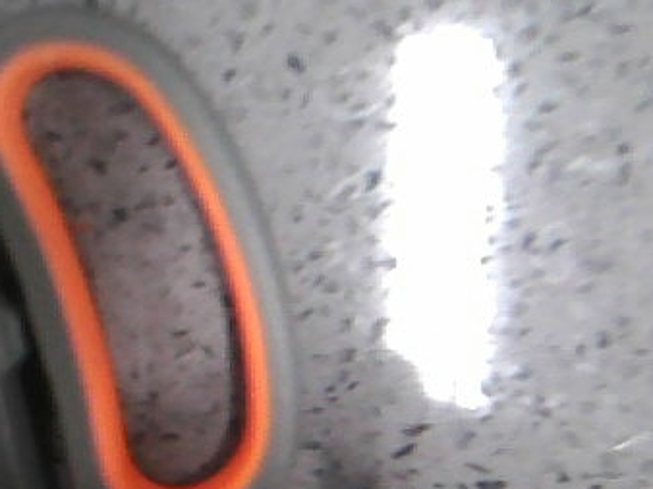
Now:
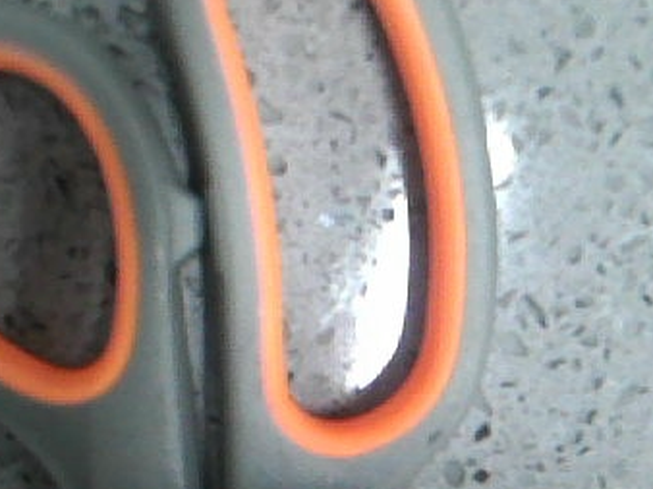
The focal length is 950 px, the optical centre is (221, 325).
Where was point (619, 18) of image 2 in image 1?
out of view
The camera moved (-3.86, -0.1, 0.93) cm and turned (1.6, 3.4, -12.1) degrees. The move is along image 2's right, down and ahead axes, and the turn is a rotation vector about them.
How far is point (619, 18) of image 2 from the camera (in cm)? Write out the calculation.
Match in image 1: out of view, so can't triangulate
Depth by eye ≈ 11.4 cm
